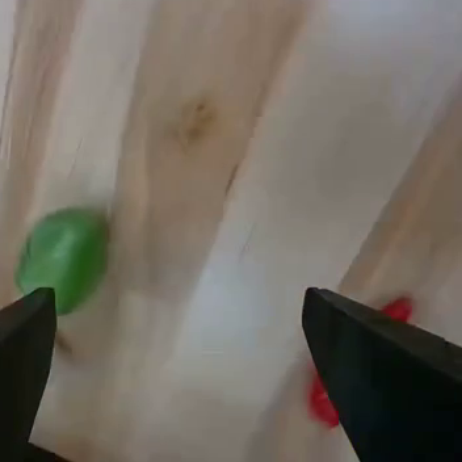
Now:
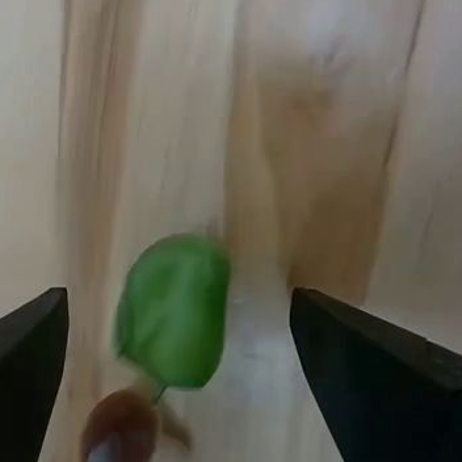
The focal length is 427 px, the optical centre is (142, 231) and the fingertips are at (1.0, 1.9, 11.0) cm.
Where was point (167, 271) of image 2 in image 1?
[56, 234]
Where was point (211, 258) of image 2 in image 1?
[87, 231]
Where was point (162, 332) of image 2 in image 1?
[46, 273]
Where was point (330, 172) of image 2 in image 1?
[188, 189]
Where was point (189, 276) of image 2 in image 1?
[70, 240]
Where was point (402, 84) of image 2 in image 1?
[246, 136]
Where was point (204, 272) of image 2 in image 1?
[80, 239]
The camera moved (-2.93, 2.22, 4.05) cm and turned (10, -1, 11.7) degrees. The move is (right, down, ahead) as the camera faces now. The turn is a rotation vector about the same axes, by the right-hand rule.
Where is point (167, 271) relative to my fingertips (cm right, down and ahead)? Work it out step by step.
Same point in image 1: (56, 234)
Lens distortion: small
With the camera's turn undone = (56, 234) rotated by (-10, 1, -11.7) degrees = (72, 326)
Shift in x = 72 - 167 = -95 px
Pixels from centre = 72 - 142 = -70 px
Depth = (focal length × move right - pixels from centre × move ahead) / shift = (427 × (-2.93) - (-70) × 4.05) / (-95) = (-1251.11 - (-283.5)) / (-95) = -967.61 / (-95) = 10.2 cm
Right of the camera = (x - centre x) × depth / focal length = (167 - 142) × 10.2 / 427 = 0.6 cm
Down from the camera = (y - centre y) × depth / focal length = (271 - 231) × 10.2 / 427 = 1.0 cm
Offset = (right, down, depth) - fingertips = (0.6, 1.0, 10.2) - (1.0, 1.9, 11.0) = (-0.4, -0.9, -0.8) cm
Between the fingers? maybe
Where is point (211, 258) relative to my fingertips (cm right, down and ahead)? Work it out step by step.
Same point in image 1: (87, 231)
Lens distortion: small
With the camera's turn undone = (87, 231) rotated by (-10, 1, -11.7) degrees = (102, 316)
Shift in x = 102 - 211 = -109 px
Pixels from centre = 102 - 142 = -40 px
Depth = (focal length × move right - pixels from centre × move ahead) / shift = (427 × (-2.93) - (-40) × 4.05) / (-109) = (-1251.11 - (-162)) / (-109) = -1089.11 / (-109) = 10.0 cm
Right of the camera = (x - centre x) × depth / focal length = (211 - 142) × 10.0 / 427 = 1.6 cm
Down from the camera = (y - centre y) × depth / focal length = (258 - 231) × 10.0 / 427 = 0.6 cm
Offset = (right, down, depth) - fingertips = (1.6, 0.6, 10.0) - (1.0, 1.9, 11.0) = (0.6, -1.3, -1.0) cm
Between the fingers? maybe
